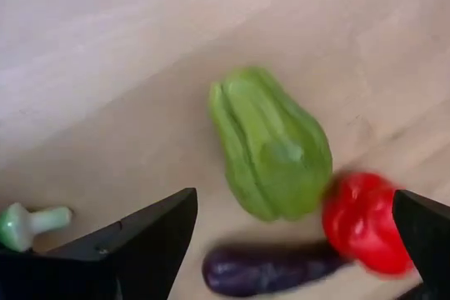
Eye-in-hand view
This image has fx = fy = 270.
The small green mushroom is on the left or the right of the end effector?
Left

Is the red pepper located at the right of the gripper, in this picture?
Yes

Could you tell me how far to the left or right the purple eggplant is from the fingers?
0.5 centimetres left

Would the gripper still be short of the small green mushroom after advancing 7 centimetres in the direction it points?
No

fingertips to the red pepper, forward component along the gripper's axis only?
Roughly 6.4 centimetres

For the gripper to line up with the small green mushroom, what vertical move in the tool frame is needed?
4.5 centimetres down

